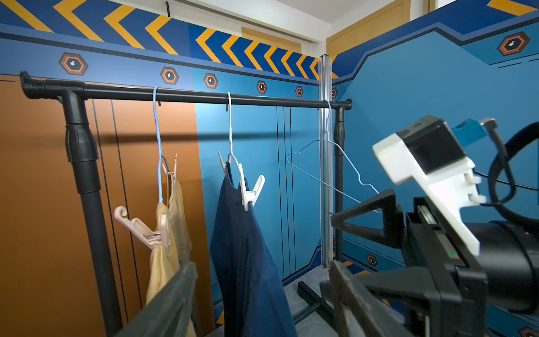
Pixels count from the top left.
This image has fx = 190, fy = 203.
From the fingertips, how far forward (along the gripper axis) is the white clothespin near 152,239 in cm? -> 9.2
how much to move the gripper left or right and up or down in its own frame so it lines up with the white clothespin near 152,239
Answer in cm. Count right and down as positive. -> (-12.5, 7.7)
